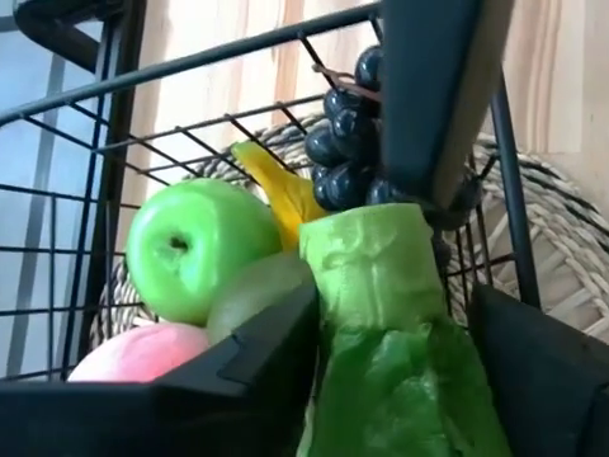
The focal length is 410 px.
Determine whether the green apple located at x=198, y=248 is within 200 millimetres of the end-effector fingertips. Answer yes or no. yes
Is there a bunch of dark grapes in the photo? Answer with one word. Yes
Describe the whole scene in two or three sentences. A black wire basket holds what look like toy fruits, including a green apple, something yellow like a banana, a cluster of dark grapes and a pink rounded item. A green object resembling a leafy vegetable is in the foreground between the dark gripper parts. Round woven wicker and a light wooden surface can be seen behind the basket.
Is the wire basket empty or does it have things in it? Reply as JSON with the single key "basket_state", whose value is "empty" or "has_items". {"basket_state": "has_items"}
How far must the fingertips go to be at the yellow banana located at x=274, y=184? approx. 111 millimetres
